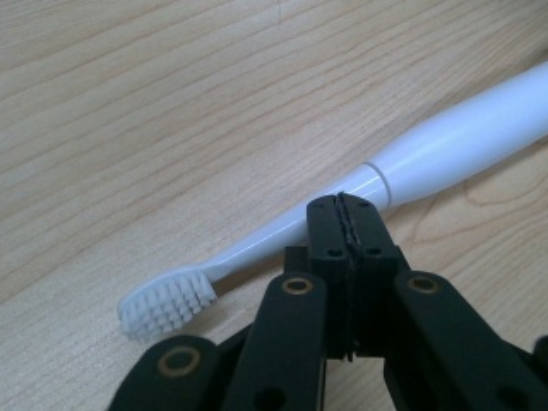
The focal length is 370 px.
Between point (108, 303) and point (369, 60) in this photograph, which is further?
point (369, 60)

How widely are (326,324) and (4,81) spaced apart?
0.456 feet

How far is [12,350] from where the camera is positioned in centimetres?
10.5

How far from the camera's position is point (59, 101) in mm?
133

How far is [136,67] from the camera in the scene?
0.140 m

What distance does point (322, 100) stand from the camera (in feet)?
0.462

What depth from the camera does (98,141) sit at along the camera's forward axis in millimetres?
129

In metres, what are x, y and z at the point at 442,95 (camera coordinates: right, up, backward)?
(0.068, 0.045, -0.146)

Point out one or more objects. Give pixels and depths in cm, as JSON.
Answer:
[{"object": "bristles", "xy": [166, 305], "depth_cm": 8.6}]

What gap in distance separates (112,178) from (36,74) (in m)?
0.050

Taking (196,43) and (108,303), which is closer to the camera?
(108,303)

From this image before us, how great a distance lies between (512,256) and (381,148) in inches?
2.33

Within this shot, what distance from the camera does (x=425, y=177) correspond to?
0.115 meters

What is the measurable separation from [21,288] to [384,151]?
0.382ft

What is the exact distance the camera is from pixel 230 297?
0.372ft

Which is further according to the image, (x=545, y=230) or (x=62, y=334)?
(x=545, y=230)

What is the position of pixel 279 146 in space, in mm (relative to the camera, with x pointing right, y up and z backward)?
(2, 21, -133)

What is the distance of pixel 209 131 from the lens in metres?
0.133
